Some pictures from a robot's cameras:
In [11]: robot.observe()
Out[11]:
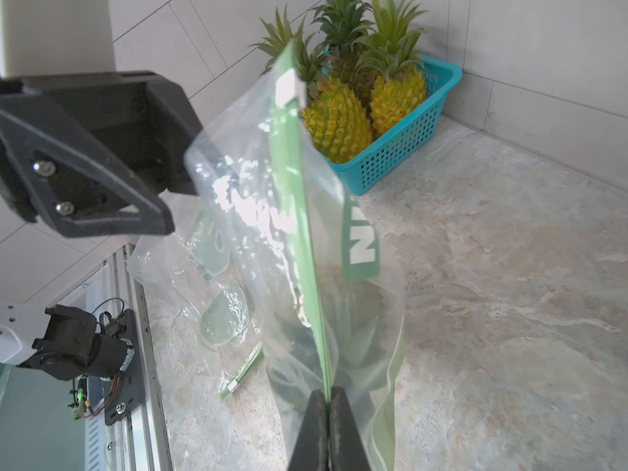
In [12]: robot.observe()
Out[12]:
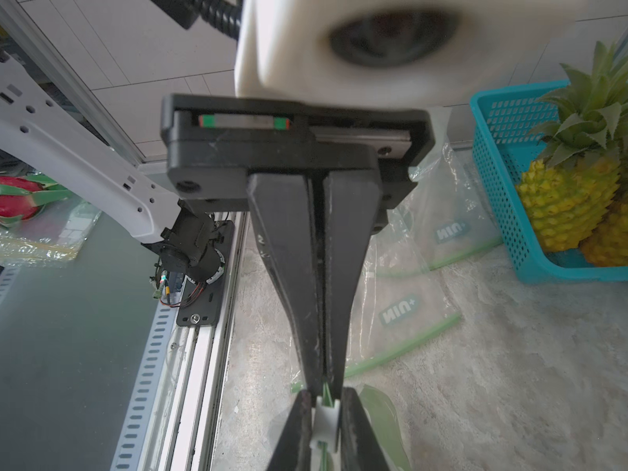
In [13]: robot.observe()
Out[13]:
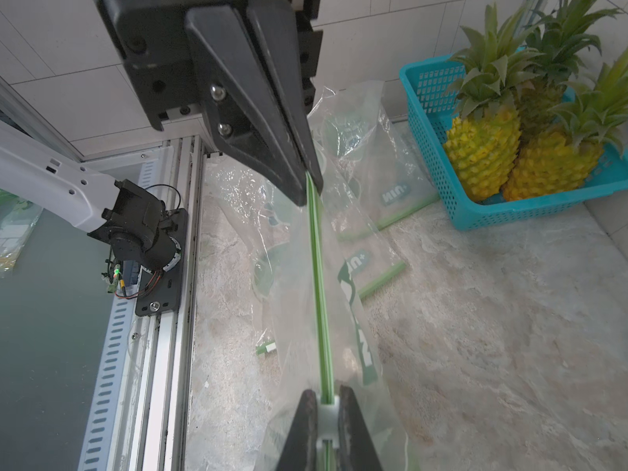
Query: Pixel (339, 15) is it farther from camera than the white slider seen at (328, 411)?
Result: yes
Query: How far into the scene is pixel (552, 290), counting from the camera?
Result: 39.7 cm, roughly.
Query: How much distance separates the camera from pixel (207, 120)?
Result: I'd estimate 17.1 cm.
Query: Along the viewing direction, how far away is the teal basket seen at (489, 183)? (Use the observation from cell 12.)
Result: The camera is 45.5 cm from the teal basket seen at (489, 183).
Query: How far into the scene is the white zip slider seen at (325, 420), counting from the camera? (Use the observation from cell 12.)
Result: 9.5 cm or so.
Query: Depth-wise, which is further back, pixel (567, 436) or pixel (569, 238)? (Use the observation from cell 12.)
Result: Pixel (569, 238) is deeper.
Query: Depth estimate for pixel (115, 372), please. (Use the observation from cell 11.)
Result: It's about 47.8 cm away.
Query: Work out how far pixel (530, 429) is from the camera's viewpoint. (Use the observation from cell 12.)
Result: The depth is 31.2 cm.
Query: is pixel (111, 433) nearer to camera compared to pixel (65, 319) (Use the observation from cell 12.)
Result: yes
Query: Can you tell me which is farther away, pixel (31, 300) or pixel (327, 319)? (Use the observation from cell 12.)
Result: I'd go with pixel (31, 300).
